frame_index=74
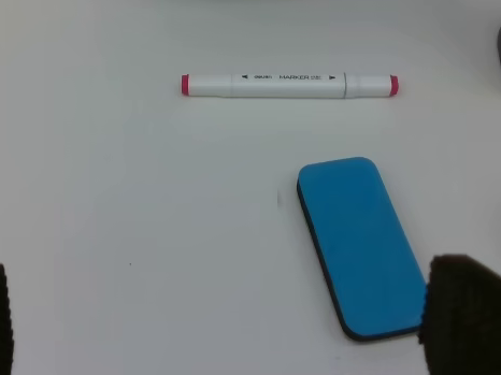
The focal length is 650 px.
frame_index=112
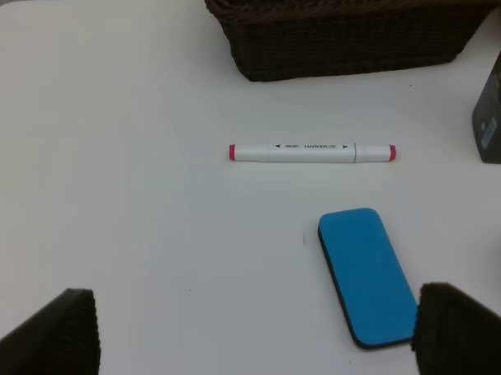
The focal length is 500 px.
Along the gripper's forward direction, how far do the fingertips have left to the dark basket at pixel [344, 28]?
375 mm.
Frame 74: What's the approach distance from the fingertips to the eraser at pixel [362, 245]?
About 211 mm.
